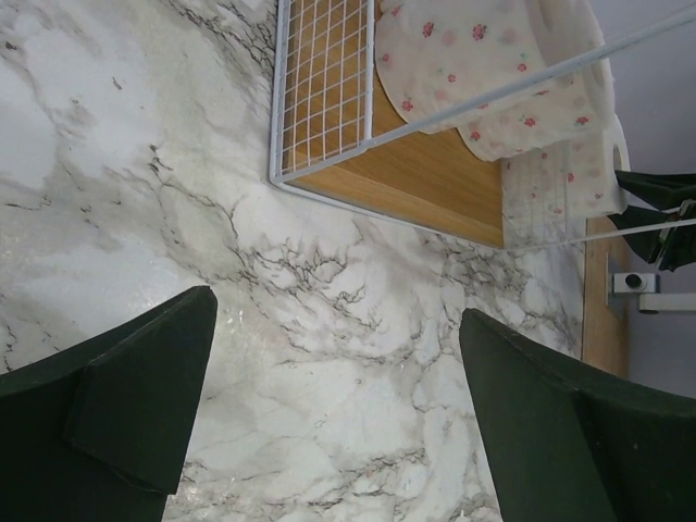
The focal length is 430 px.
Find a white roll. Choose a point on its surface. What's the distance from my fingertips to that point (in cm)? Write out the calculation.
Where the fingertips would meet: at (332, 320), depth ≈ 14.9 cm
White roll: at (549, 185), depth ≈ 44.0 cm
Forward = object depth - fingertip depth = 44.0 - 14.9 = 29.1 cm
Right of the fingertips ≈ 21.3 cm
Down from the fingertips ≈ -10.3 cm
Straight-line distance = √(forward² + right² + down²) = √(29.1² + 21.3² + (-10.3)²) = 37.5 cm
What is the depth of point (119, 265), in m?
0.202
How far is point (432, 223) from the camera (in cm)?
37.2
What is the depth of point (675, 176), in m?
0.423
